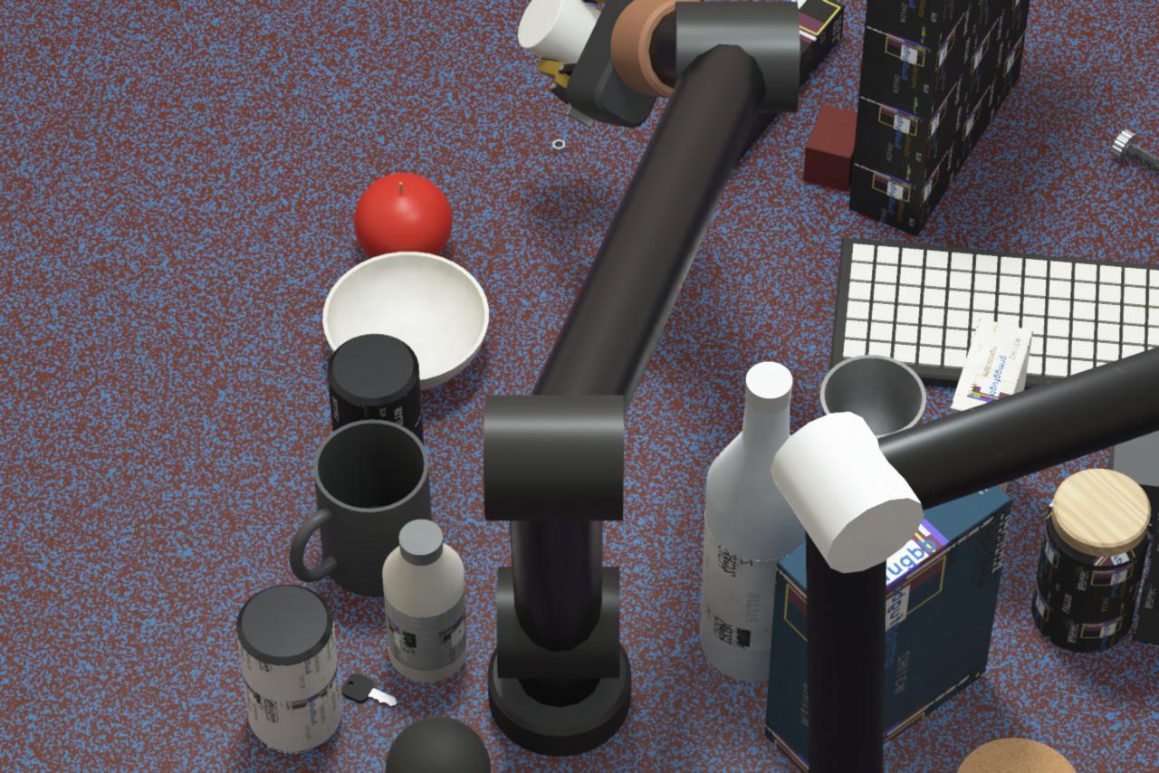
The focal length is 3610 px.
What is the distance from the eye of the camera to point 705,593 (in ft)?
8.270

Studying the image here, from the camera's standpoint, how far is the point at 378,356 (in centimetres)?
258.9

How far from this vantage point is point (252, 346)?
275.0cm

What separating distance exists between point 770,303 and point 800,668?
1.417 feet

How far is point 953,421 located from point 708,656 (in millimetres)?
740

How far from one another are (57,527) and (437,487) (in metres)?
0.280

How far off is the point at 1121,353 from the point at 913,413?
0.203 m

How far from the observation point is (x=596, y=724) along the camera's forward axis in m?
2.504

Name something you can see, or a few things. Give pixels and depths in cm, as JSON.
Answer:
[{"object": "key", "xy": [365, 691], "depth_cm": 255.5}, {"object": "mug", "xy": [363, 503], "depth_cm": 264.8}]

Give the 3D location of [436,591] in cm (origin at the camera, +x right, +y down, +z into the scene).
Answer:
(-9.8, 14.1, 248.5)

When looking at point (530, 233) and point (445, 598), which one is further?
point (530, 233)

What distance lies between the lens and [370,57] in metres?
2.932

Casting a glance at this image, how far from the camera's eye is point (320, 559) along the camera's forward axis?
2.629 meters

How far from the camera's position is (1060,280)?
9.086 ft

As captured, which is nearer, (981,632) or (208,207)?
(981,632)

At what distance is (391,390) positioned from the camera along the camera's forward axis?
257.0cm

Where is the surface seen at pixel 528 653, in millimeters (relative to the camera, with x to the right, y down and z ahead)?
(-35, 181, 2445)

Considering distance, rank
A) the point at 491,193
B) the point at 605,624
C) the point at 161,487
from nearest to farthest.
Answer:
the point at 605,624 → the point at 161,487 → the point at 491,193
